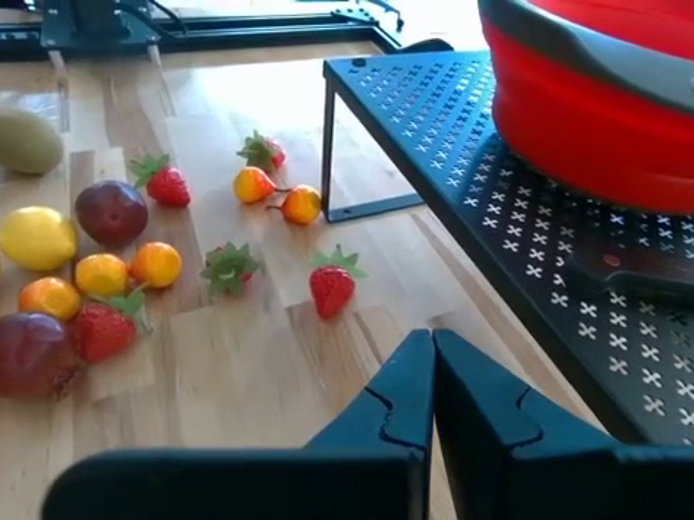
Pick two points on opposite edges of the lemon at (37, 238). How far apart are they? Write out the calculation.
True size ≈ 4.4 cm
Endpoints: (37, 207), (37, 270)
Size in the image = 270 − 207 = 63 px
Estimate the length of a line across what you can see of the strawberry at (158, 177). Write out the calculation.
True size ≈ 4.3 cm
Endpoints: (152, 157), (168, 206)
Size in the image = √((168 − 152)² + (206 − 157)²) = 52 px
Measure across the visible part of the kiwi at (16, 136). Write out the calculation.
True size ≈ 5.1 cm
Endpoints: (11, 171), (21, 110)
Size in the image = √((21 − 11)² + (171 − 110)²) = 62 px
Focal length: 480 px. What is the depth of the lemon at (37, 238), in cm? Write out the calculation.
Depth = focal length × true size ÷ size in the image = 480 × 4.4 ÷ 63 = 33.5 cm
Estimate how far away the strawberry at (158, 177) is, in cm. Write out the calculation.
Depth = focal length × true size ÷ size in the image = 480 × 4.3 ÷ 52 = 39.7 cm
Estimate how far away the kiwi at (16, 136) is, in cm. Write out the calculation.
Depth = focal length × true size ÷ size in the image = 480 × 5.1 ÷ 62 = 39.5 cm
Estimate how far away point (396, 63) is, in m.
0.33
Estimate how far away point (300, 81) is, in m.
0.60
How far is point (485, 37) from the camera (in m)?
0.22
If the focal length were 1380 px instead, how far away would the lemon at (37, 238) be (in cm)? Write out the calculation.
Depth = focal length × true size ÷ size in the image = 1380 × 4.4 ÷ 63 = 96.4 cm
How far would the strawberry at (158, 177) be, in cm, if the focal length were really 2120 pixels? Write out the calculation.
Depth = focal length × true size ÷ size in the image = 2120 × 4.3 ÷ 52 = 175.3 cm
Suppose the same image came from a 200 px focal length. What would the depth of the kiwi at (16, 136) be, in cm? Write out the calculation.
Depth = focal length × true size ÷ size in the image = 200 × 5.1 ÷ 62 = 16.5 cm
